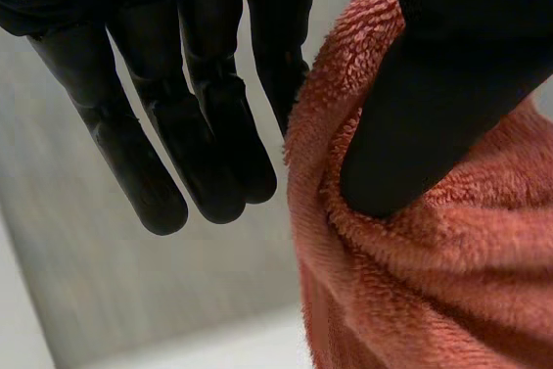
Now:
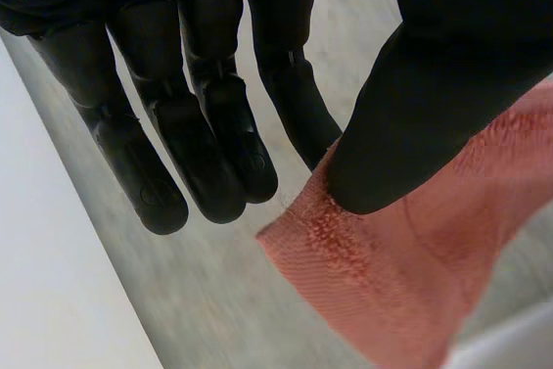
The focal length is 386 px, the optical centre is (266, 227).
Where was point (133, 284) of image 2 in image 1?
[11, 193]
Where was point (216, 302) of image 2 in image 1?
[97, 231]
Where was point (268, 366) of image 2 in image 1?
[137, 302]
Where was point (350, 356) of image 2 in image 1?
[218, 308]
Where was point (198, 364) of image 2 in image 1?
[66, 287]
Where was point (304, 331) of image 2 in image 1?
[179, 276]
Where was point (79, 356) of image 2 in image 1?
out of view
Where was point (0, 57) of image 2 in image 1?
out of view
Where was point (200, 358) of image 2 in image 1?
[69, 281]
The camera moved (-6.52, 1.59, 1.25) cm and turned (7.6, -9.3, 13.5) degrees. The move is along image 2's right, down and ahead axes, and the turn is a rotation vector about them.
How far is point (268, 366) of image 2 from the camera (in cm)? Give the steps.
Same point in image 1: (137, 302)
Lens distortion: small
Without the rotation = (137, 302) rotated by (-7.6, 9.3, -13.5) degrees = (226, 374)
Shift in x = 226 − 268 = -42 px
Pixels from centre = 226 − 266 = -40 px
Depth = (focal length × move right − pixels from centre × move ahead) ÷ shift = (386 × (-6.52) − (-40) × 1.25) ÷ (-42) = (-2516.72 − (-50)) ÷ (-42) = -2466.72 ÷ (-42) = 58.7 cm
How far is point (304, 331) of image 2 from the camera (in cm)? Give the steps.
Same point in image 1: (179, 276)
Lens distortion: small
Without the rotation = (179, 276) rotated by (-7.6, 9.3, -13.5) degrees = (261, 339)
Shift in x = 261 − 304 = -43 px
Pixels from centre = 261 − 266 = -5 px
Depth = (focal length × move right − pixels from centre × move ahead) ÷ shift = (386 × (-6.52) − (-5) × 1.25) ÷ (-43) = (-2516.72 − (-6.25)) ÷ (-43) = -2510.47 ÷ (-43) = 58.4 cm
